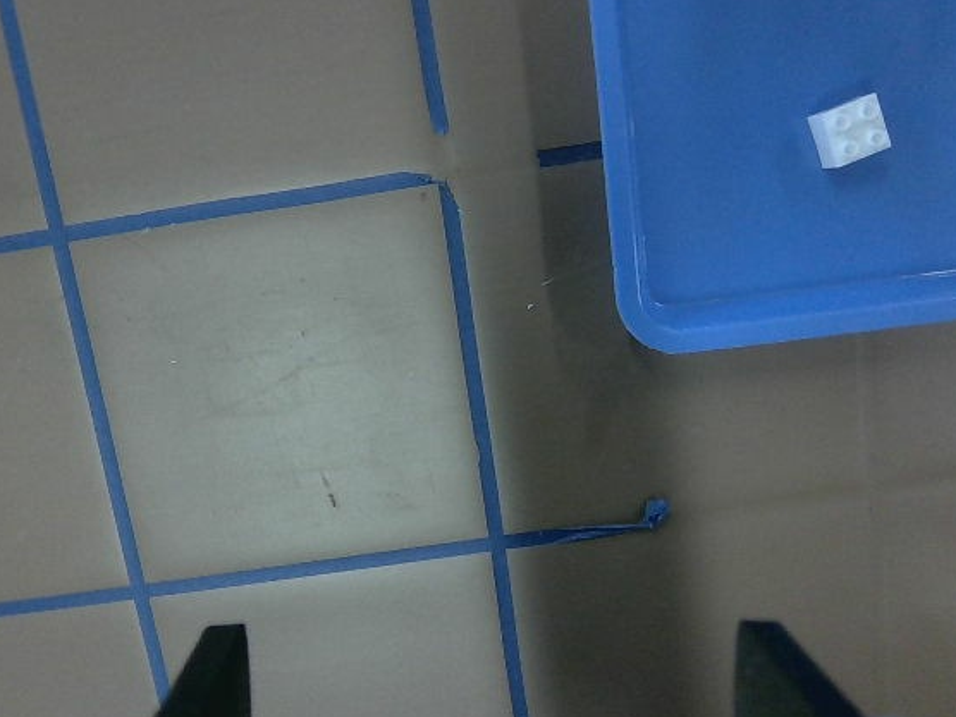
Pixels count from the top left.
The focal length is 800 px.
gripper-frame up/down to the blue tray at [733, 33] = 20.5 centimeters up.
side shift to align with the blue tray = 16.0 centimeters right.
jaw tips to the blue tray forward along the gripper's pointing direction = 32.1 centimeters.
